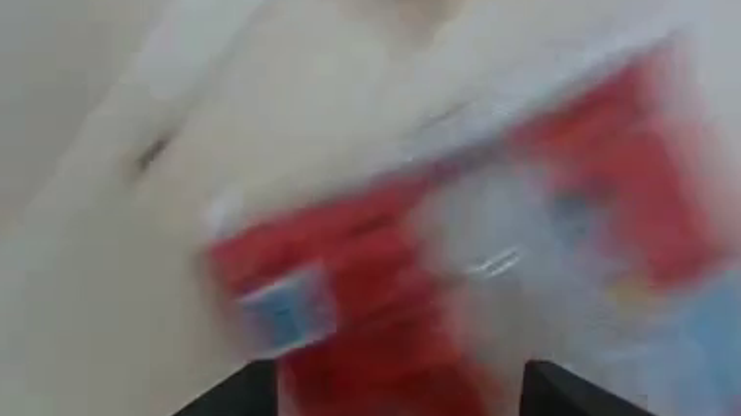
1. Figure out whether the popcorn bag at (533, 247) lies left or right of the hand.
right
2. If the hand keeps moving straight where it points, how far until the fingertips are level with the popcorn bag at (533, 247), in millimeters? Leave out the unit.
20
